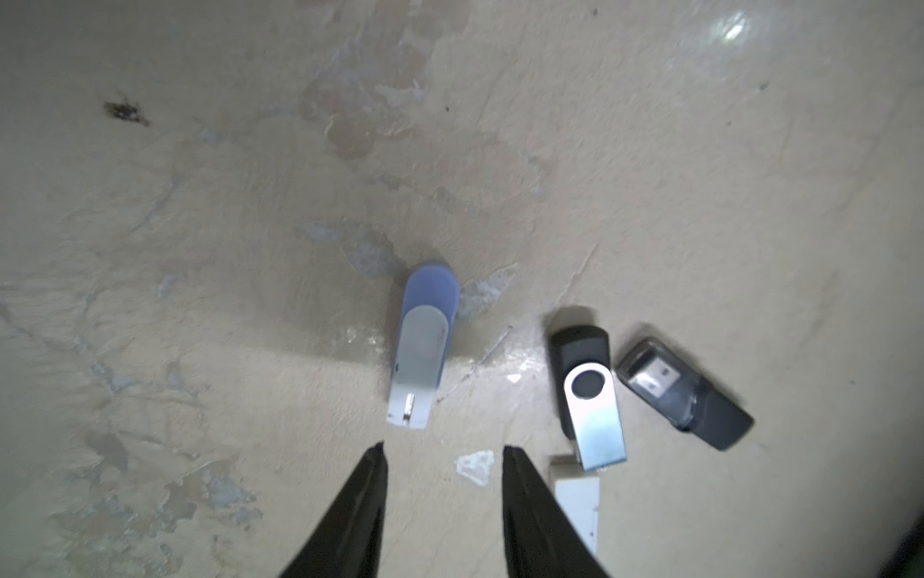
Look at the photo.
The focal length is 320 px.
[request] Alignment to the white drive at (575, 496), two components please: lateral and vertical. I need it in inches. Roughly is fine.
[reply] Move 2in to the right and 2in down to align with the white drive at (575, 496).
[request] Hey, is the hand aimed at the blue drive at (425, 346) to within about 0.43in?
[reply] no
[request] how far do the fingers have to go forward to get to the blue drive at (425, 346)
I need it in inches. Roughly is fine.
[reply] Still 1in.
